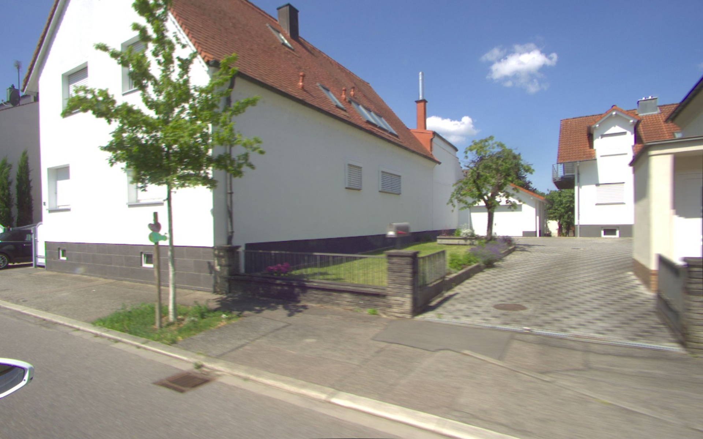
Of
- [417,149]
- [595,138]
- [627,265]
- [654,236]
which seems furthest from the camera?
[595,138]

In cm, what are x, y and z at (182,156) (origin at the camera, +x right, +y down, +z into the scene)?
(-285, -113, 605)

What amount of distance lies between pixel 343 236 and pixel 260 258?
381 centimetres

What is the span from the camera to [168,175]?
18.7 feet

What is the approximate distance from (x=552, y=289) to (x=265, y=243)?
656 cm

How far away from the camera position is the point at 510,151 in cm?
1546

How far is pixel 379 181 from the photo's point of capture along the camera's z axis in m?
14.4

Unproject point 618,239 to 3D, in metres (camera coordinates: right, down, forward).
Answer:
(15.46, 0.72, 20.81)

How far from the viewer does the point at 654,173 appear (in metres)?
6.53

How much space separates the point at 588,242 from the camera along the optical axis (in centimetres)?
1897

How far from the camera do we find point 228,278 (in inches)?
299

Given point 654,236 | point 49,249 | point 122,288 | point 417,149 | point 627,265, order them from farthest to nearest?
1. point 417,149
2. point 49,249
3. point 627,265
4. point 122,288
5. point 654,236

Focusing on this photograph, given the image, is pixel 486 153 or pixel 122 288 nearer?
pixel 122 288

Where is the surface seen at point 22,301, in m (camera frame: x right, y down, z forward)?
(-6.82, 1.49, 7.44)

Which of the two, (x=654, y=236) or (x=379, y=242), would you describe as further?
(x=379, y=242)

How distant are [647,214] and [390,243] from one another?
9.30 m

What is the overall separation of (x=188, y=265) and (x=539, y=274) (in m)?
8.58

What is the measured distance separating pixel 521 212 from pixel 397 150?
1267cm

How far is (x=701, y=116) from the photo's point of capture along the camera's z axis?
967 cm

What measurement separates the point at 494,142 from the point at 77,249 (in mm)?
14495

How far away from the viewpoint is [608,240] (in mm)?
20125

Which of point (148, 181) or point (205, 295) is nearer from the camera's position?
point (148, 181)

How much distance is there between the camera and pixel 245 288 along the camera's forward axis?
7389 millimetres
